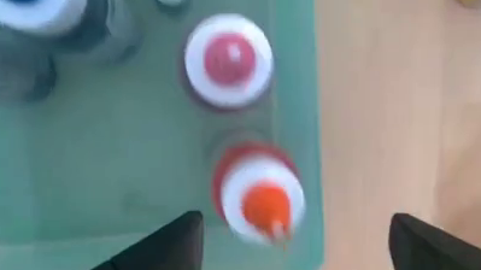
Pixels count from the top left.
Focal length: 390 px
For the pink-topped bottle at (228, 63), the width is 0.029 m.
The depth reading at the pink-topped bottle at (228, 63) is 0.120 m.
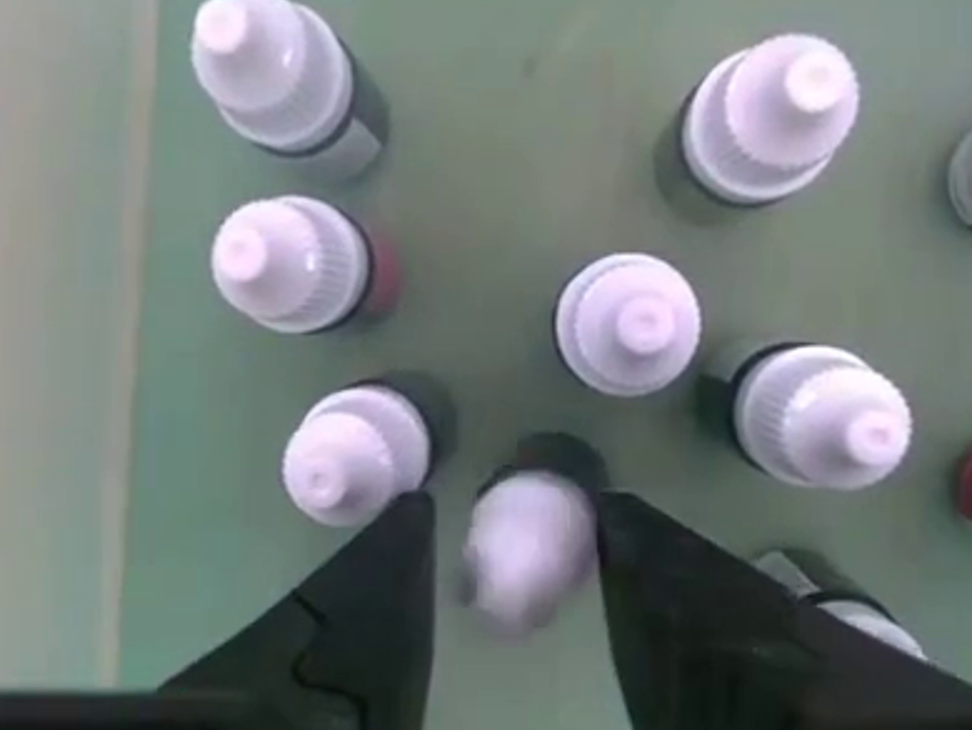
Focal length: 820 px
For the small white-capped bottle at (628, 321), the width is 0.018 m.
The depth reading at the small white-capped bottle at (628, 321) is 0.092 m.
